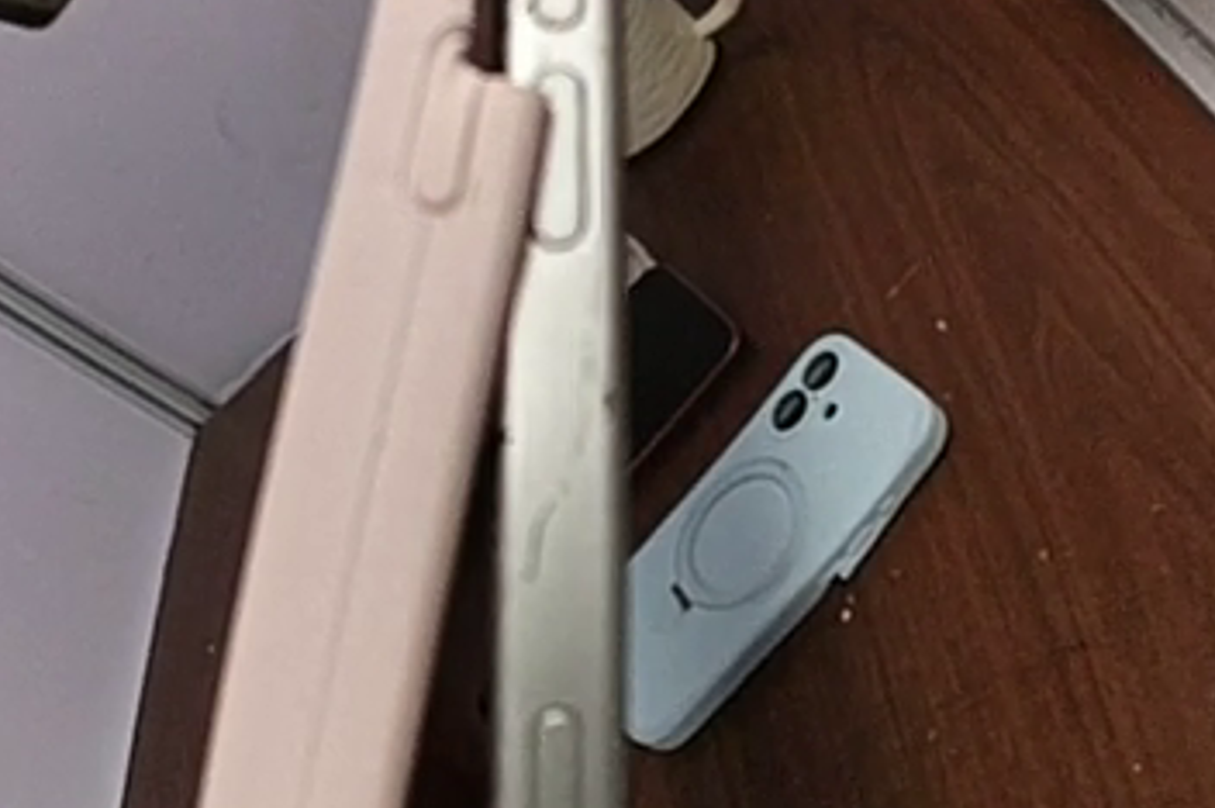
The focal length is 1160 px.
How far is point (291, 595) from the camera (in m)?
0.063
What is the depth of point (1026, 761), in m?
0.285
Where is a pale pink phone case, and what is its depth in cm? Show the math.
Location: (374, 447)
Endpoints: (289, 385), (481, 425)
Size in pixels = sqrt((481 - 289)^2 + (425 - 385)^2) = 196 px
Real size ≈ 1.1 cm
Depth = focal length * real size / size in pixels = 1160 * 1.1 / 196 = 6.5 cm
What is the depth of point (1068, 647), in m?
0.293
